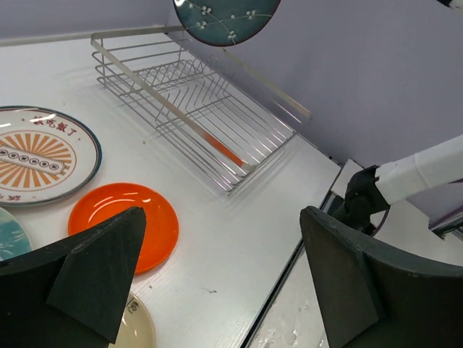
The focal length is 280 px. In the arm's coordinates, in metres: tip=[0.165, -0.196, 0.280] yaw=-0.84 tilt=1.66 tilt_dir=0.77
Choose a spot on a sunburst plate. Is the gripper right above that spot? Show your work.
Sunburst plate: pixel (36, 156)
Spot straight below the gripper: (142, 343)
Offset right in the image ≈ -0.215 m
Offset up in the image ≈ 0.233 m
Image right, in the arm's axes = (cos(yaw), sin(yaw)) = (cos(-0.84), sin(-0.84)) = (0.667, -0.745)
Image up, in the arm's axes = (-sin(yaw), cos(yaw)) = (0.745, 0.667)
Move = offset right × image right + offset up × image up = -0.215 × (0.667, -0.745) + 0.233 × (0.745, 0.667) = (0.030, 0.316) m
Target = tip + move = (0.165, -0.196) + (0.030, 0.316) = (0.195, 0.120) m
Length of the move = √(0.030² + 0.316²) = 0.317 m
Lined up (within 0.02 m)? 0.317 ≥ 0.02, so no
